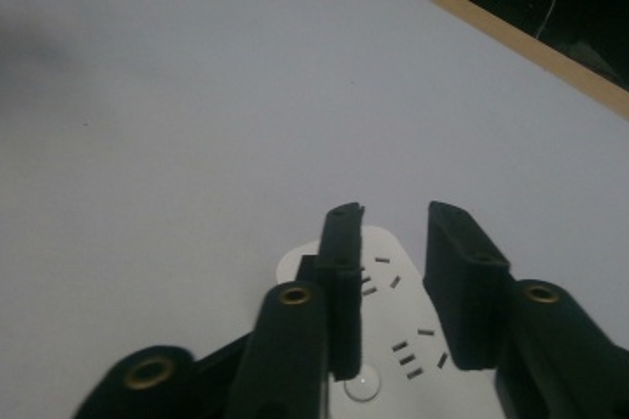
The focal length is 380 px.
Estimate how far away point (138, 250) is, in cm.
21.7
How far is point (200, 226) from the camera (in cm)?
23.3
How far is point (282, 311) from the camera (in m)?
0.066
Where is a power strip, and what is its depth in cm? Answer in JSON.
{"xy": [411, 384], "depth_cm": 15.8}
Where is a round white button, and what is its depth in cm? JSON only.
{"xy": [364, 386], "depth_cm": 15.4}
